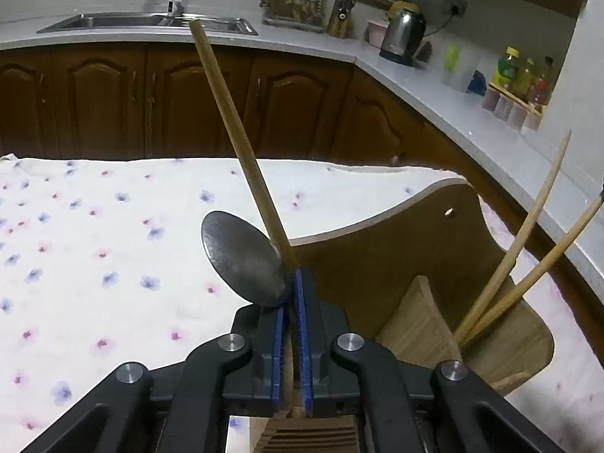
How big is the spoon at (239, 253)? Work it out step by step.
Actual size ≈ 3.5 cm
Endpoints: (204, 217), (286, 300)
Size in the image = sqrt((286 - 204)^2 + (300 - 217)^2) = 117 px
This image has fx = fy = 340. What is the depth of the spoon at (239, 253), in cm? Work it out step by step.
Distance = focal length * actual size / size in the image = 340 * 3.5 / 117 = 10.2 cm
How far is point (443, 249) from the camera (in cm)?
14.8
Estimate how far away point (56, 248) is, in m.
0.264
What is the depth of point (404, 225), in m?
0.135
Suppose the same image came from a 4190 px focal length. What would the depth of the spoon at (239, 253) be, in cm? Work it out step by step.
Distance = focal length * actual size / size in the image = 4190 * 3.5 / 117 = 125.3 cm
